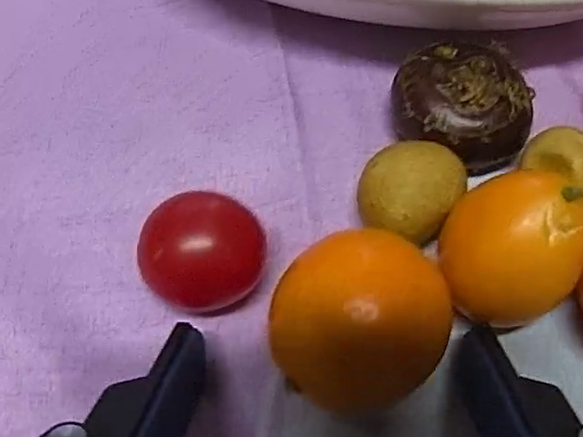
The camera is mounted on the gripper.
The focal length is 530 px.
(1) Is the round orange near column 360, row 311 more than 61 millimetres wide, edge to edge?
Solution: No.
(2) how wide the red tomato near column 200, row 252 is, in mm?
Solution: 29 millimetres.
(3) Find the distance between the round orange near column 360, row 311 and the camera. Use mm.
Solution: 95 millimetres.
